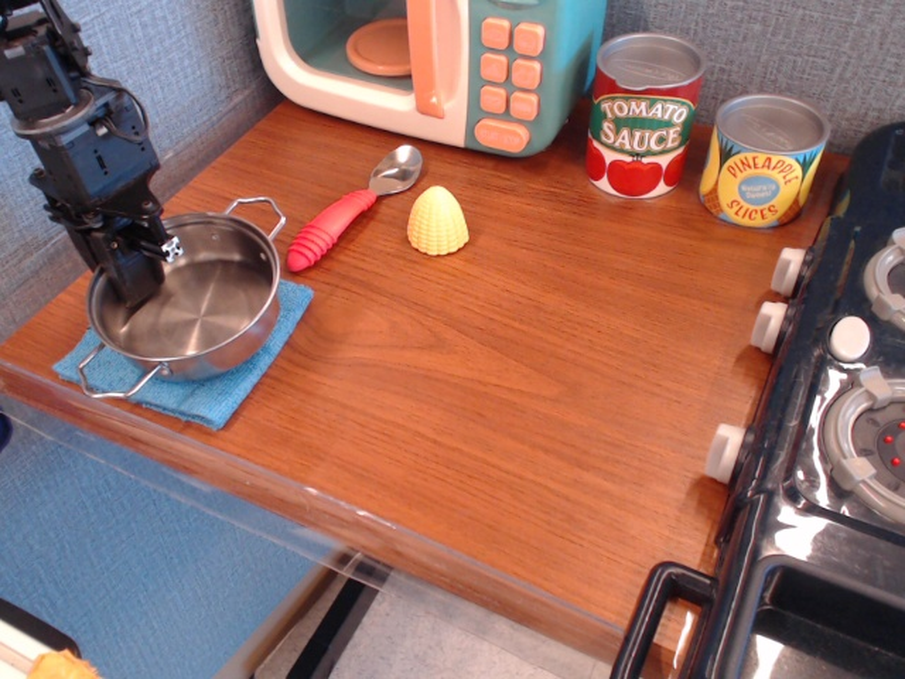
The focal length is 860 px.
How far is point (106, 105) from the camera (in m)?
0.416
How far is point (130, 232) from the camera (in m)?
0.434
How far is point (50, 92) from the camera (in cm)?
39.4
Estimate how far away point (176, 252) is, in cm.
42.8
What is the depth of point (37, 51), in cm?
38.3
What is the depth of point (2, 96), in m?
0.400
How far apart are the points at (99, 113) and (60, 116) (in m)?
0.021
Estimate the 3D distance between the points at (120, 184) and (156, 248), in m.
0.040
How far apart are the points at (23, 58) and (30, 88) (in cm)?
1.4
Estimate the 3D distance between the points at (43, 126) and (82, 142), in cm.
2.1
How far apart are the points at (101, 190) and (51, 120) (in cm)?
4.1
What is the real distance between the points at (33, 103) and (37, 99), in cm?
0.3
